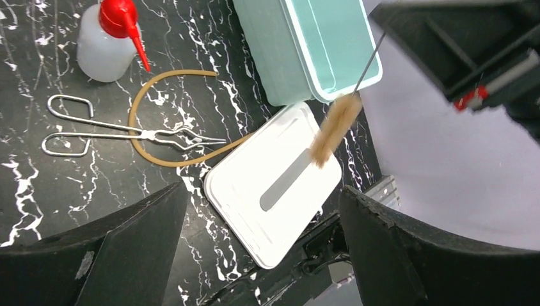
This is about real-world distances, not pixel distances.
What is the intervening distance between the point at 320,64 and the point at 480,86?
1.521 feet

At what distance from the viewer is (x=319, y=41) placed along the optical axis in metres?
0.609

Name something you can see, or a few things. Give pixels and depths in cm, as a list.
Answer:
- white lid [242, 211]: 46.4 cm
- open teal bin [281, 70]: 47.6 cm
- metal forceps [148, 135]: 39.1 cm

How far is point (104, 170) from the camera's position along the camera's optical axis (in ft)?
1.182

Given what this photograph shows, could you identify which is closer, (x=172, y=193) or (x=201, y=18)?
(x=172, y=193)

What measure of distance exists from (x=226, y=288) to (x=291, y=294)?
147 millimetres

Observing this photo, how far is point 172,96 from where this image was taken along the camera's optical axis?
0.429m

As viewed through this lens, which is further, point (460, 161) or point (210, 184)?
point (460, 161)

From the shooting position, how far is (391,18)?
0.648 feet

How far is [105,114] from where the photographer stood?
368 millimetres

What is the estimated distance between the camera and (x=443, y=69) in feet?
0.656

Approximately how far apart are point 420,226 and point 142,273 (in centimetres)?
9.6

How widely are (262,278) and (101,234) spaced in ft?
1.530

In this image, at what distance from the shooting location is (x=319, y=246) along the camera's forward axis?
577mm

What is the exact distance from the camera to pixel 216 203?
439 millimetres

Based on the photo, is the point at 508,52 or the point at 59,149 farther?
the point at 59,149

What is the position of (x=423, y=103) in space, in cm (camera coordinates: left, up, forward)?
(-37.1, 11.9, 66.9)

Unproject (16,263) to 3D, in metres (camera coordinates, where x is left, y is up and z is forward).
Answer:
(0.044, -0.019, 0.047)
